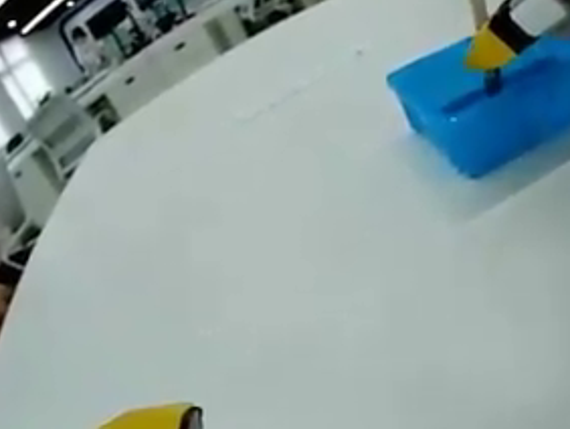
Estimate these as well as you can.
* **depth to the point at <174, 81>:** 257.7 centimetres
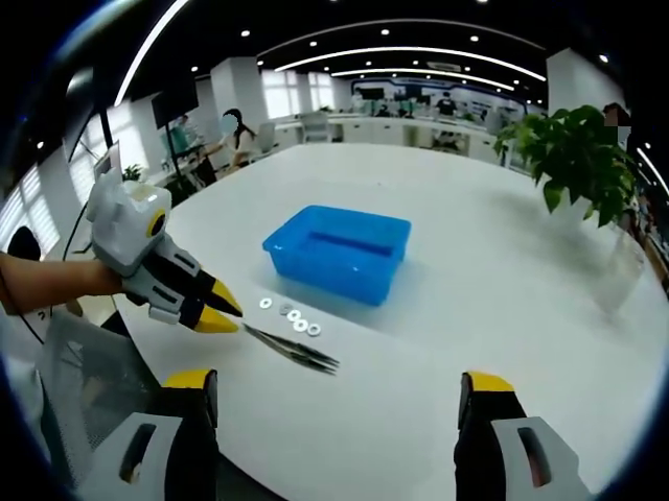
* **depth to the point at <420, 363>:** 18.9 centimetres
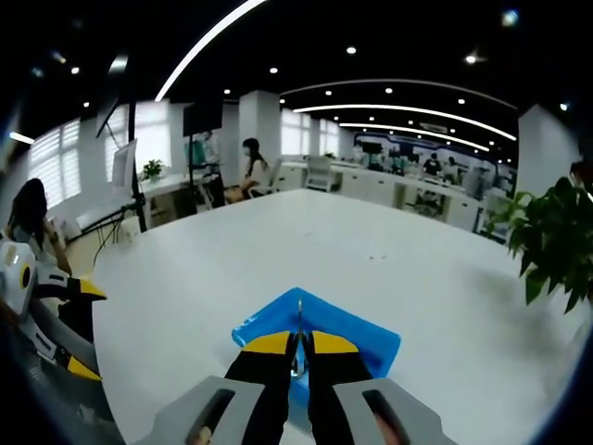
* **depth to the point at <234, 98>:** 368.3 centimetres
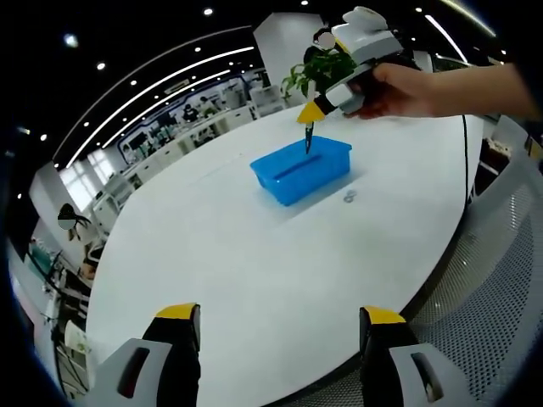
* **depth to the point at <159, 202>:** 50.9 centimetres
